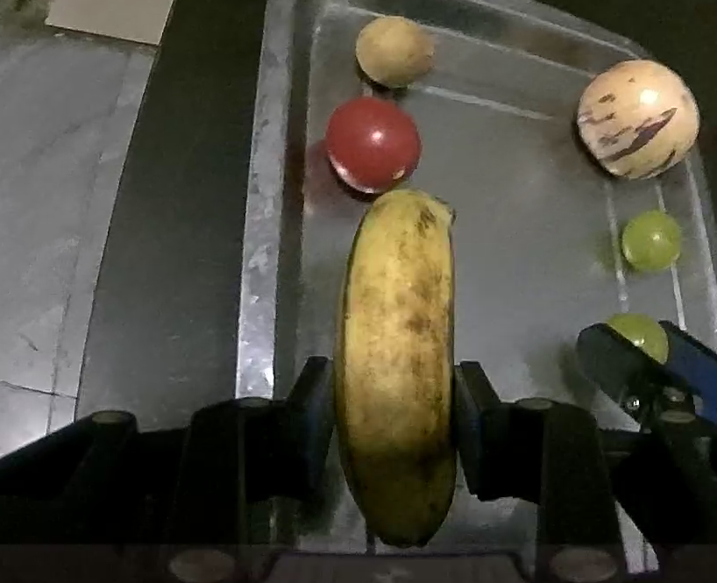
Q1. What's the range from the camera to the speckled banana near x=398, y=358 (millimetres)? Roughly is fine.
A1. 135 mm.

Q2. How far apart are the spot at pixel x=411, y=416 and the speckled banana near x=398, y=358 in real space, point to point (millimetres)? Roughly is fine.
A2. 13 mm.

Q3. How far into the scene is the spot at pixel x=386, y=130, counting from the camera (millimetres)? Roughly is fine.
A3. 202 mm.

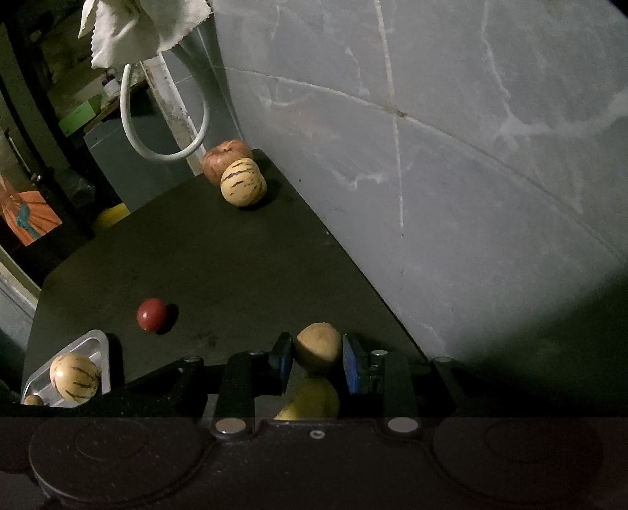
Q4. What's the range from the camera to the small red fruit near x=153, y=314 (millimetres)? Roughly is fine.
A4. 225 mm.

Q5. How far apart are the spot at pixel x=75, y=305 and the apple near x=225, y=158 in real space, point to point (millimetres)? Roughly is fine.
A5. 287 mm.

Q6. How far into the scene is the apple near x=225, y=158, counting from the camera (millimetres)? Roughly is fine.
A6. 325 mm.

